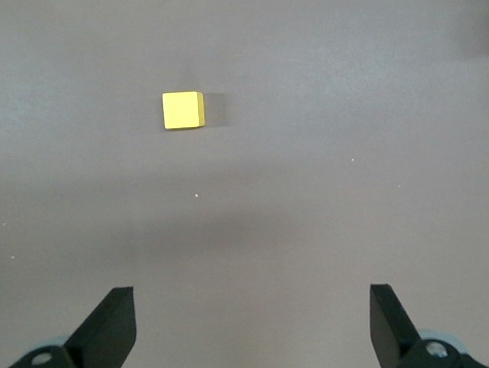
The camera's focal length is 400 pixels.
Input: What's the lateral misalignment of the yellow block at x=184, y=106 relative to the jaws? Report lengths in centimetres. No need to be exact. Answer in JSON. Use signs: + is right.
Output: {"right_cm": -12}
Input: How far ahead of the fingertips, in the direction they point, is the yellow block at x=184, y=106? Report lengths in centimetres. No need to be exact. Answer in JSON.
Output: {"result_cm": 41}
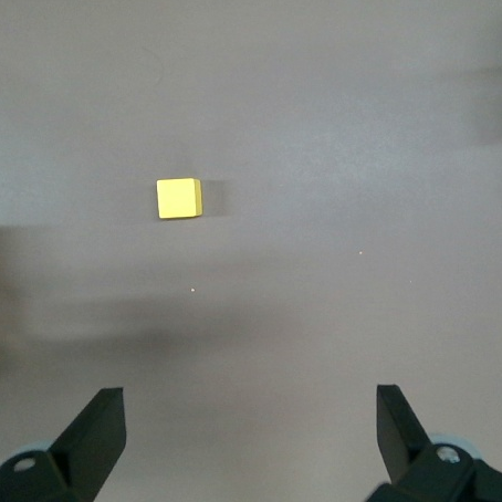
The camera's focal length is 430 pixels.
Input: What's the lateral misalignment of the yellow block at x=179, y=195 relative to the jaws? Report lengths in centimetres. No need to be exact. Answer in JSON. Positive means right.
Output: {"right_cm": -11}
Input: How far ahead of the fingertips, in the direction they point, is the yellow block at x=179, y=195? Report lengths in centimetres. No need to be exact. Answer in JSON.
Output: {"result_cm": 40}
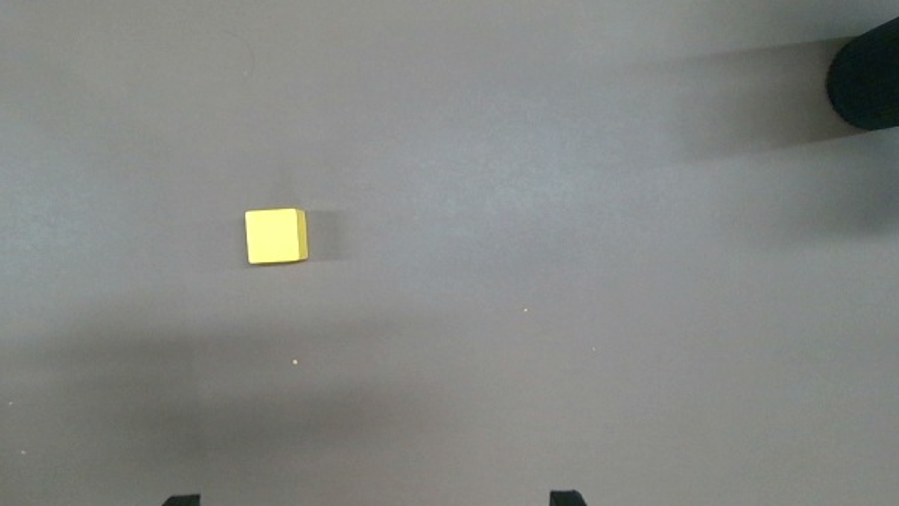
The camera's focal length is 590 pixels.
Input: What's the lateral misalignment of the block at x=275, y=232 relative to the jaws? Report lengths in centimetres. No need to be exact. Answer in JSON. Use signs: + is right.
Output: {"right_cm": -12}
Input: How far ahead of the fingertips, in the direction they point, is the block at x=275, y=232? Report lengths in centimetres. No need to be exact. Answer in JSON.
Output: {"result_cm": 41}
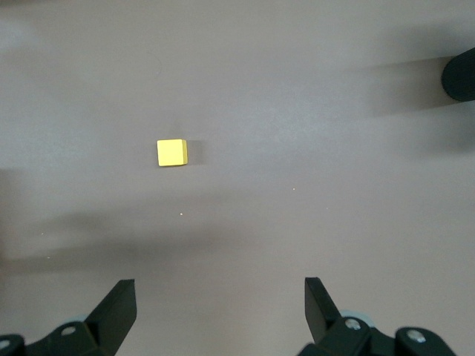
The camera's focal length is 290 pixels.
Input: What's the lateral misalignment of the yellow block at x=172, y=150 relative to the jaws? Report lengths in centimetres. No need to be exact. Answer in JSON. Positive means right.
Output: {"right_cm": -11}
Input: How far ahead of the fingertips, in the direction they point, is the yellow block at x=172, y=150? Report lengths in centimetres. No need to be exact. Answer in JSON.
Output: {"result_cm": 41}
